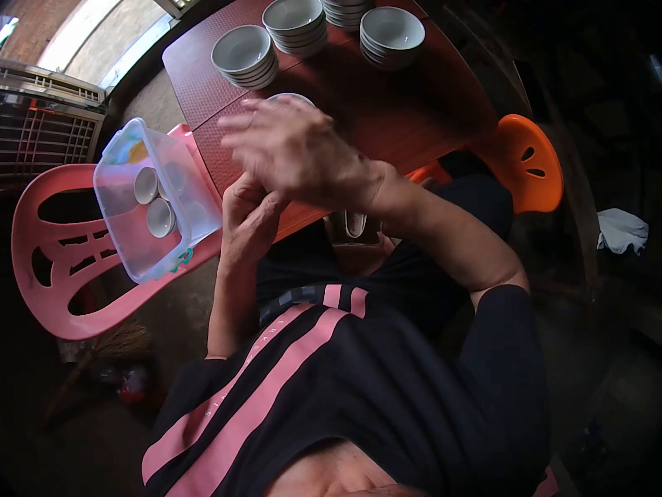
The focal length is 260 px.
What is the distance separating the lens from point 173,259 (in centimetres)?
41.8

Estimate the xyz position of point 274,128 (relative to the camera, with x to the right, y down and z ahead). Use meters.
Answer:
(-0.047, -0.102, 0.195)

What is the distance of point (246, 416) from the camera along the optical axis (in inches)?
7.25

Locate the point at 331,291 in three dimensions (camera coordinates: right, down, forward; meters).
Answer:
(0.002, 0.072, 0.424)

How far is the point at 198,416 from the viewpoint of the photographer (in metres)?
0.18

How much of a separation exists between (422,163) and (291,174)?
0.31 m

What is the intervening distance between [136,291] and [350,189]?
565mm

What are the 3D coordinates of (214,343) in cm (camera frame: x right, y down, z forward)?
(-17.2, 14.4, 33.3)

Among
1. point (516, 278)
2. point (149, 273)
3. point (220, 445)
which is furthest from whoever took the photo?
point (149, 273)

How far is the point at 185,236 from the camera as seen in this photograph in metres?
0.41

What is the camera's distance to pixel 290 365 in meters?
0.24

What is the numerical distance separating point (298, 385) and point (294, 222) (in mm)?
301

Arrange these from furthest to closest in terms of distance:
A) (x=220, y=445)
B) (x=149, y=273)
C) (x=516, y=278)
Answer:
(x=149, y=273) → (x=516, y=278) → (x=220, y=445)

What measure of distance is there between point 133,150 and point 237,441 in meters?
0.63

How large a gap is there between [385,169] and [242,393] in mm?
251

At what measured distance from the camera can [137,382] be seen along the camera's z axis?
93.3cm

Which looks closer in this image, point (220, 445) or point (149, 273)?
point (220, 445)

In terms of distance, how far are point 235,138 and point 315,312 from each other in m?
0.23

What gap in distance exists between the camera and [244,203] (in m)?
0.23

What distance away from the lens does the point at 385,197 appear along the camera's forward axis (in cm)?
21.1

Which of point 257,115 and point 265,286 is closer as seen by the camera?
point 257,115

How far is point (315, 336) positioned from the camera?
281 mm

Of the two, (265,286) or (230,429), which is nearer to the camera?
(230,429)
